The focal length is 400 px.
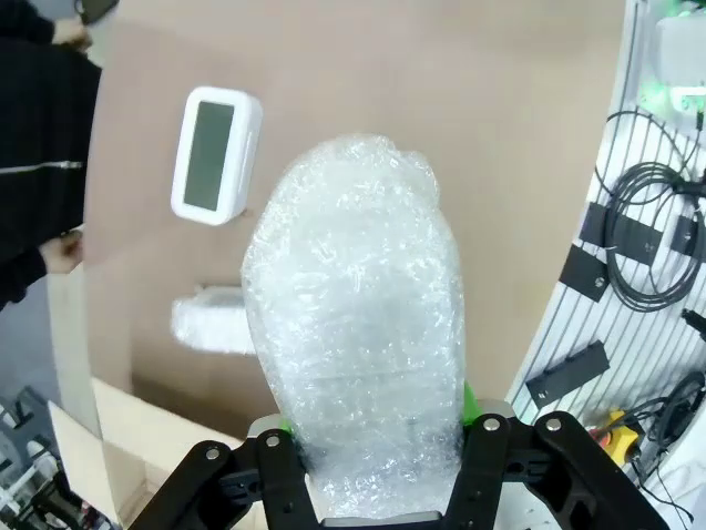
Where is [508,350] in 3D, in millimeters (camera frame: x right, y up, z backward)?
(186, -102, -448)

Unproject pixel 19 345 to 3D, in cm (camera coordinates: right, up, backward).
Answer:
(-181.5, -43.1, -160.5)

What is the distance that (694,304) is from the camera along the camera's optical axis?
0.541 metres

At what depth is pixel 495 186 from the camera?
397 mm

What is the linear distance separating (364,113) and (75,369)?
1.926 meters

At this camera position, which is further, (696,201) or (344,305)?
(696,201)

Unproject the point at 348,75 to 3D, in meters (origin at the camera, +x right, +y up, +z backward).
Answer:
(-0.004, 0.193, -0.379)

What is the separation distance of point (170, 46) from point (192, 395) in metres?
0.458

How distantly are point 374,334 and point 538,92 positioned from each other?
0.382 m

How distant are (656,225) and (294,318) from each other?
2.144ft

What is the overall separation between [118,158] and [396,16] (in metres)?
0.364

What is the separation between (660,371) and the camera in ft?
1.920

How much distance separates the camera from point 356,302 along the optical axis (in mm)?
91

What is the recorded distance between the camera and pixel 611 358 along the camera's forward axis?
0.588 m

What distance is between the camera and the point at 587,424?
2.064 feet

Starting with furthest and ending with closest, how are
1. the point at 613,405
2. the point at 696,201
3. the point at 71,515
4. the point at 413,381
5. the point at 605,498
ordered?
the point at 71,515 → the point at 613,405 → the point at 696,201 → the point at 413,381 → the point at 605,498

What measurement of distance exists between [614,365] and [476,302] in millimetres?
386

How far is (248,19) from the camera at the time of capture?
14.48 inches

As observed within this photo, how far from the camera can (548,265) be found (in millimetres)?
414

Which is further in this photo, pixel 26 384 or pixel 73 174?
pixel 26 384

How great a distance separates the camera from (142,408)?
390 millimetres

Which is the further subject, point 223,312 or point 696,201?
point 696,201

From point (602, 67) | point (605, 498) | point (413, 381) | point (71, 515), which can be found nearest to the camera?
point (605, 498)
